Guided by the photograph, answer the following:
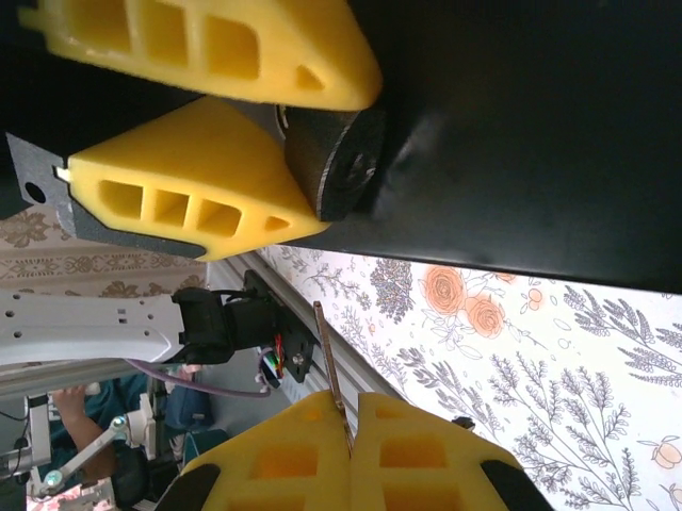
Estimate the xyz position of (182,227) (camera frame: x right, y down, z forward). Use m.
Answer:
(-0.041, -0.007, 0.107)

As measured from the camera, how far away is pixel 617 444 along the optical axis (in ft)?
0.74

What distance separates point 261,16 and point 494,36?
1.90 inches

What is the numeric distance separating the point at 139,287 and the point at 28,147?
0.74 metres

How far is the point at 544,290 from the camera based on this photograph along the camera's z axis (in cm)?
25.4

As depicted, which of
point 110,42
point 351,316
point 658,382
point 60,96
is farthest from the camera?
point 351,316

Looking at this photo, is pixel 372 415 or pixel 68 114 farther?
pixel 68 114

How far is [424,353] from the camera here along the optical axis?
1.127 feet

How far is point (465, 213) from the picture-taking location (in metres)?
0.10

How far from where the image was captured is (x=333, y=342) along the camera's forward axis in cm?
46.1

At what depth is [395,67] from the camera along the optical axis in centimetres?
10.2

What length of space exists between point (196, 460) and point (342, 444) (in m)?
0.02

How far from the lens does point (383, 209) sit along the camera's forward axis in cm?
11.7

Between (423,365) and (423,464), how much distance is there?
0.923 feet

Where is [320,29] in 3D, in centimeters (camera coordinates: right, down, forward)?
(-0.5, -4.4, 8.1)

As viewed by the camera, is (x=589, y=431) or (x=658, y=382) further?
(x=589, y=431)

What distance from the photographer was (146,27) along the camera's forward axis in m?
0.08

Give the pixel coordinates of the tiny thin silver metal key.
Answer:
[328,357]
